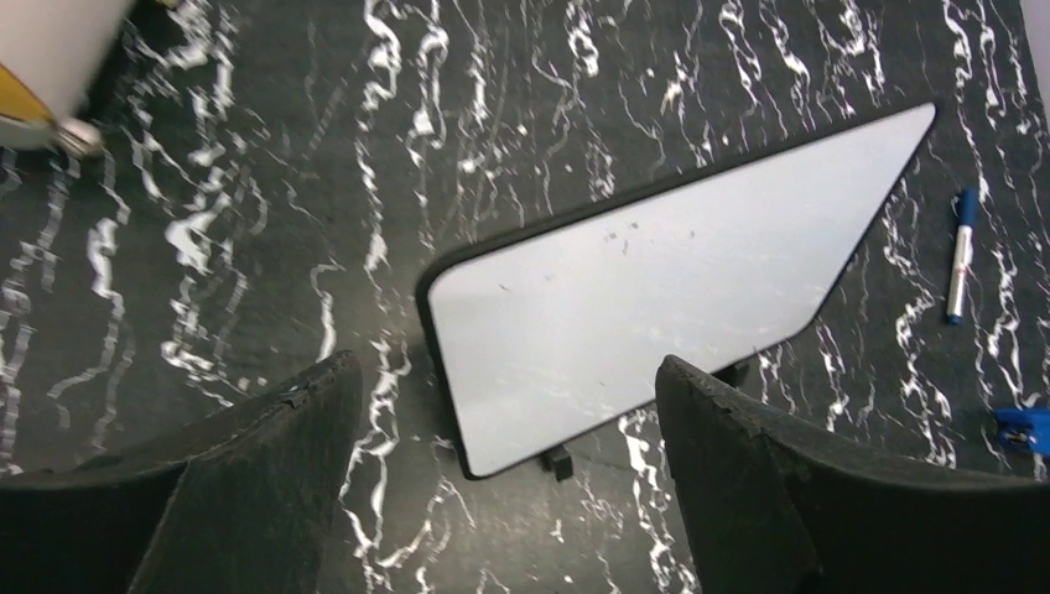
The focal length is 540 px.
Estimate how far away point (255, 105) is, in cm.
39.0
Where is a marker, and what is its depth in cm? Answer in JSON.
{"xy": [967, 198], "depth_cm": 52.6}
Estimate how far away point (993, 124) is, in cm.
56.0
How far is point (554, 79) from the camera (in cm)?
45.0
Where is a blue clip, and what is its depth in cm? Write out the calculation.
Pixel: (1022, 421)
Opposite edges: (1021, 410), (1021, 451)
Apparent size = 451 - 410 = 41 px
Actual size: about 3.9 cm
Depth = focal length * actual size / apparent size = 540 * 3.9 / 41 = 51.4 cm
